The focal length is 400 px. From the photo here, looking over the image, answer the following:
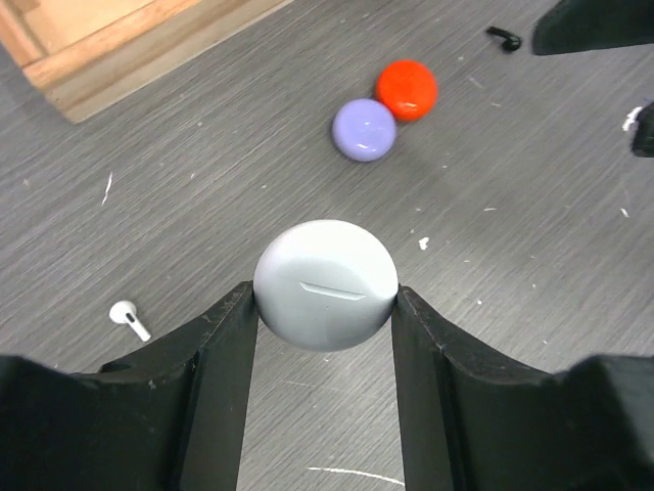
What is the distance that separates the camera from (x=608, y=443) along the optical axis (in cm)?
3.9

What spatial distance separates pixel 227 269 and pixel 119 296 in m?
0.076

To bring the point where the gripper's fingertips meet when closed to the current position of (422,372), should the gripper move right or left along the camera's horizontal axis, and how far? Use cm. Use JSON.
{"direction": "right", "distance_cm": 2.5}

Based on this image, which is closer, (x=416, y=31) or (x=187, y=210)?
(x=187, y=210)

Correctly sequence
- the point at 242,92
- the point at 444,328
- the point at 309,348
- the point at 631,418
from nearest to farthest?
the point at 631,418 < the point at 444,328 < the point at 309,348 < the point at 242,92

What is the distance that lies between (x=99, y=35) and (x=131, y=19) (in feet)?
0.074

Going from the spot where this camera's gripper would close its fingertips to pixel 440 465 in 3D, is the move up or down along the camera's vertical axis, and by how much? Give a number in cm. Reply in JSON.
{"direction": "down", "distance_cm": 2.8}

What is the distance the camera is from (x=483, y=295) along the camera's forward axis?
31.2cm

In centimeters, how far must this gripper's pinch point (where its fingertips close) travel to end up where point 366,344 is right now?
15.8

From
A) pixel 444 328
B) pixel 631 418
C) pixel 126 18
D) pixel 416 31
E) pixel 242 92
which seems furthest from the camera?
pixel 416 31

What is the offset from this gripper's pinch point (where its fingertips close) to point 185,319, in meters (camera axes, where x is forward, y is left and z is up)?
(0.132, 0.098, -0.034)

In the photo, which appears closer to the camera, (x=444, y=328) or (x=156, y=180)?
(x=444, y=328)

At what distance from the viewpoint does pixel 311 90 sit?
32.5 cm

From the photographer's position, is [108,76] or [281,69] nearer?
[108,76]

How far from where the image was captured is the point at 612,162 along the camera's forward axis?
349mm

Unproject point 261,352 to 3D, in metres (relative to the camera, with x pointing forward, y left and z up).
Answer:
(0.284, 0.047, -0.074)

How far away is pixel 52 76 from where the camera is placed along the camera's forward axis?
248mm

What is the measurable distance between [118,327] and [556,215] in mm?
351

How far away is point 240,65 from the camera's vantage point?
32.1 centimetres

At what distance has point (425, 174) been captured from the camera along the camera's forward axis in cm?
32.4

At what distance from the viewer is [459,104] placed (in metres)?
0.340

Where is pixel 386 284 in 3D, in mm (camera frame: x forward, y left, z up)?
(131, -19, -12)

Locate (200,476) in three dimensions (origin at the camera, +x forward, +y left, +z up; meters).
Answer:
(0.084, 0.027, -0.048)

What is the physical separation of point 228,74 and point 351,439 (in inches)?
11.49

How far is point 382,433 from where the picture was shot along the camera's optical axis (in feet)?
0.934

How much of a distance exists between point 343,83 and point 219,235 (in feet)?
0.528
